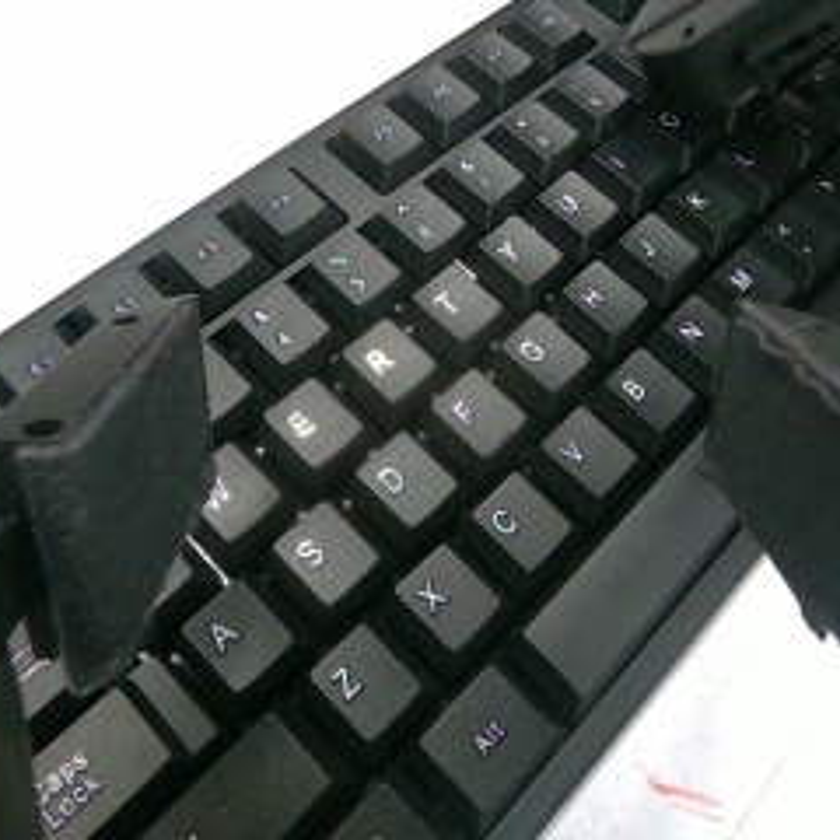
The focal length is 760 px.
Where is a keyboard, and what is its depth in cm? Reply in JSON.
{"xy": [467, 554], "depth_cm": 13.2}
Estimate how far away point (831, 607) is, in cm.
8.3
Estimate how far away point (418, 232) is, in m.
0.154
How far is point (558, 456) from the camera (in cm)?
13.7
